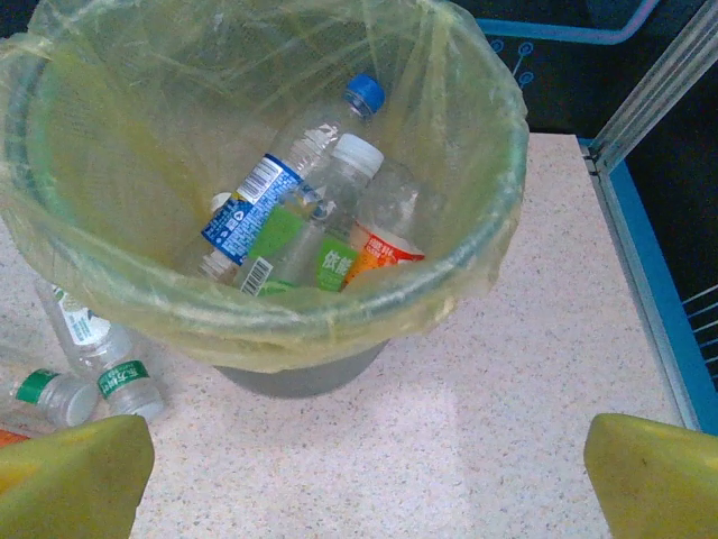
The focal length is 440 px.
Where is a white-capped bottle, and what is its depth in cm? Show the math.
Position in the image: (101, 348)
Opposite edges: (36, 283), (159, 413)
Size in the image = sqrt((159 - 36)^2 + (413 - 283)^2) = 179 px
Physical size ≈ 16.8 cm
Depth = focal length * physical size / size in the image = 440 * 16.8 / 179 = 41.3 cm
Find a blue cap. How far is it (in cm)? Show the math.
Position in the image: (362, 87)
Opposite edges: (349, 84), (384, 102)
Size in the image = sqrt((384 - 349)^2 + (102 - 84)^2) = 39 px
Physical size ≈ 3.0 cm
Depth = focal length * physical size / size in the image = 440 * 3.0 / 39 = 33.8 cm
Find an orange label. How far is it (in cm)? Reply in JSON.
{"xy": [379, 249], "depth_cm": 30.4}
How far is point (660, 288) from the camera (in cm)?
54.6
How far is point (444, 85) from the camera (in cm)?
28.9
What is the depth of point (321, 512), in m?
0.390
